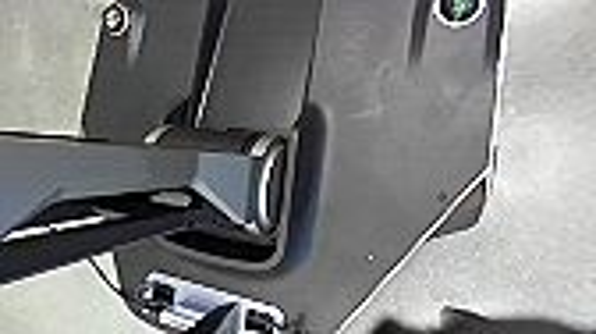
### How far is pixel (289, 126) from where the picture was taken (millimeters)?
463mm

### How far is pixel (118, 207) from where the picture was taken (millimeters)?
271mm

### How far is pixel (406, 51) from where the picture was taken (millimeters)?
403mm

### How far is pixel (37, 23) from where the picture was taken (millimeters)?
999mm

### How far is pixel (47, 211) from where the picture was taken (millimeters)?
212mm

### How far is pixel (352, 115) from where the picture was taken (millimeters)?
409mm

